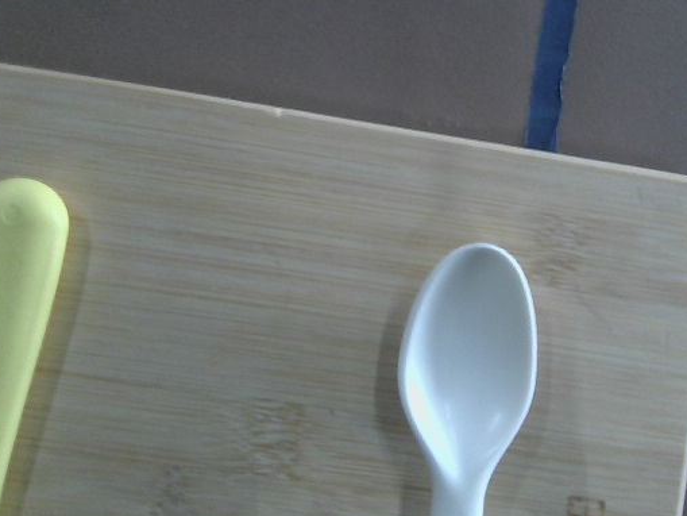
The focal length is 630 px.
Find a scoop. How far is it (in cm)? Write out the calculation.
Location: (470, 339)
Endpoints: (400, 386), (533, 386)
Apparent size = 533 - 400 = 133 px
Real size ~ 3.3 cm
Distance = focal length * real size / apparent size = 630 * 3.3 / 133 = 15.6 cm
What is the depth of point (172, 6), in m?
0.174
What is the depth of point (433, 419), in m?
0.152
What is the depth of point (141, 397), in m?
0.155
